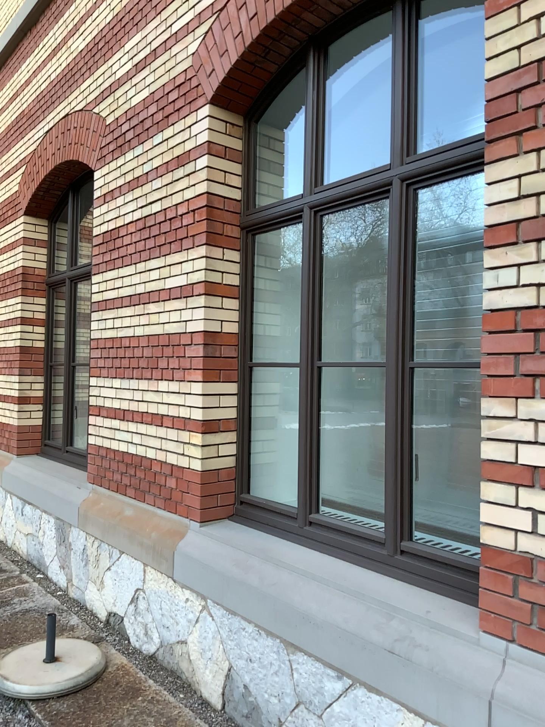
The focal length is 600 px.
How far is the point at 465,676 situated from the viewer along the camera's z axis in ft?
6.29

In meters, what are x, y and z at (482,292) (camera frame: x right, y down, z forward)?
(0.71, -0.21, 2.02)

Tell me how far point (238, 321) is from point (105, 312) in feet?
4.81

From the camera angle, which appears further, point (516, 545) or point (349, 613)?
point (349, 613)

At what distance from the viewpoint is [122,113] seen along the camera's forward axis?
428cm

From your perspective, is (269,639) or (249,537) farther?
(249,537)

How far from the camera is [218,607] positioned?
3010mm

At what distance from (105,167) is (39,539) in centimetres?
299

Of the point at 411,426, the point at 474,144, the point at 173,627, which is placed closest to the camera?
the point at 474,144

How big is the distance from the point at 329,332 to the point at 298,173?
1.05 metres

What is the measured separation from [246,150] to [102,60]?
1887mm

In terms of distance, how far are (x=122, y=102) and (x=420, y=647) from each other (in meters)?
3.91

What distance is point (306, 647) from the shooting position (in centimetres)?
249

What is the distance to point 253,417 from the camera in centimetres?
382

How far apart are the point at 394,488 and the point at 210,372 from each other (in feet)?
4.16

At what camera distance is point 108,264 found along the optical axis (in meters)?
4.48

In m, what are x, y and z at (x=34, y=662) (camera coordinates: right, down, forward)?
(-1.29, 1.67, 3.28)

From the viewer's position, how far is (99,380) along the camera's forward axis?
4.53 m

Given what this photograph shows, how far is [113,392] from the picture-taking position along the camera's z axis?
4.28 m

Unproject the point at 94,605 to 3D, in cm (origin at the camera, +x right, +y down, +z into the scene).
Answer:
(-121, 170, 411)

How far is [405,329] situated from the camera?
8.48ft

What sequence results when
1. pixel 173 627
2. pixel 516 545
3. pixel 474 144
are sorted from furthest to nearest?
pixel 173 627
pixel 474 144
pixel 516 545

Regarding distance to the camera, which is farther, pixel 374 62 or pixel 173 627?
pixel 173 627
